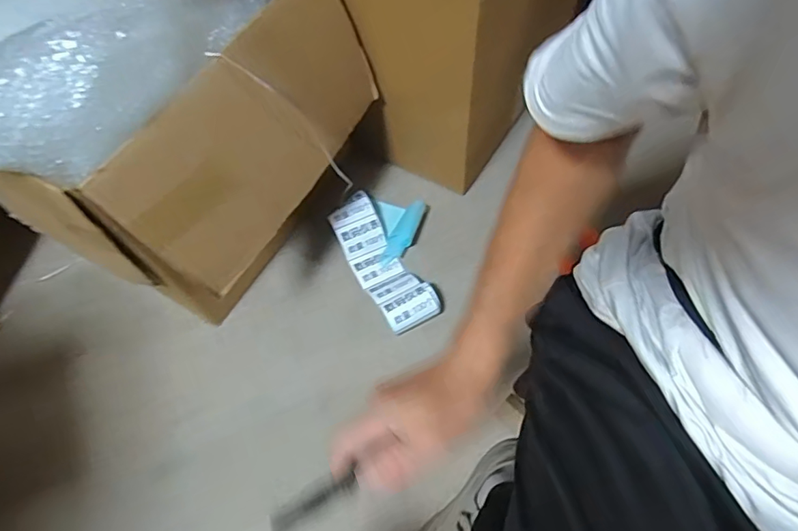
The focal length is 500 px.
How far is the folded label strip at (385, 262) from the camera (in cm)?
86.3
